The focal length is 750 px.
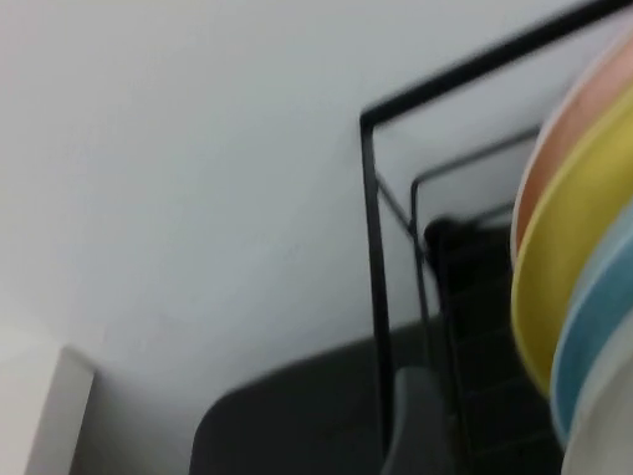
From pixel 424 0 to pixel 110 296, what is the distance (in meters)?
0.28

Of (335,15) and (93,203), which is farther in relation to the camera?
(93,203)

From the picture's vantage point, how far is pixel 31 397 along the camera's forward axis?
0.50 m

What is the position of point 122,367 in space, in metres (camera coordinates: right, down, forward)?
(-0.142, 0.095, 0.549)

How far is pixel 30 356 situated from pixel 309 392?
0.20 meters

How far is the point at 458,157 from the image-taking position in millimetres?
407

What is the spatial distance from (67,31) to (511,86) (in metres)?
0.21

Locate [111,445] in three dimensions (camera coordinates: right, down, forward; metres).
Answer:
(-0.170, 0.173, 0.624)

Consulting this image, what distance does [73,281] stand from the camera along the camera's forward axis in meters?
0.49

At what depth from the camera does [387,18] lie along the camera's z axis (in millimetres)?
346

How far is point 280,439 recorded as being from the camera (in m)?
0.50

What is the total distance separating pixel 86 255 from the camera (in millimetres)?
470

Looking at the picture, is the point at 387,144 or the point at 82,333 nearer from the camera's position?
the point at 387,144

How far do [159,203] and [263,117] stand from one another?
0.09 m

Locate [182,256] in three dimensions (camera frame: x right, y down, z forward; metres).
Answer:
(-0.084, 0.012, 0.470)

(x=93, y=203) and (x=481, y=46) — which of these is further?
(x=93, y=203)

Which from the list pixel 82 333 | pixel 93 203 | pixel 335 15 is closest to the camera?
pixel 335 15

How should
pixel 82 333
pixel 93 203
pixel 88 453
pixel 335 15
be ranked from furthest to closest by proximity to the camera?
pixel 88 453 > pixel 82 333 > pixel 93 203 > pixel 335 15

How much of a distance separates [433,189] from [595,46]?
0.366 ft

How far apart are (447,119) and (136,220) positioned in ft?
0.63

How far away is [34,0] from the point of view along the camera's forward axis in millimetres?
344

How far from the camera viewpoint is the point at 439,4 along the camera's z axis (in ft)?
1.12

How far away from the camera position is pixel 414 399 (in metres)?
0.10
